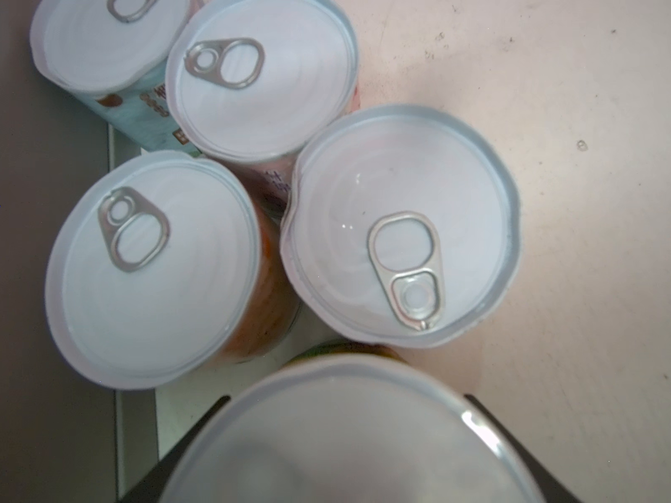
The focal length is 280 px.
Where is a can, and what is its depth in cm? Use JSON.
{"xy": [169, 289], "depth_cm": 9.2}
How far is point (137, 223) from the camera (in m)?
0.10
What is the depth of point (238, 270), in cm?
9.1
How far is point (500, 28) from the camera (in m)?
0.17
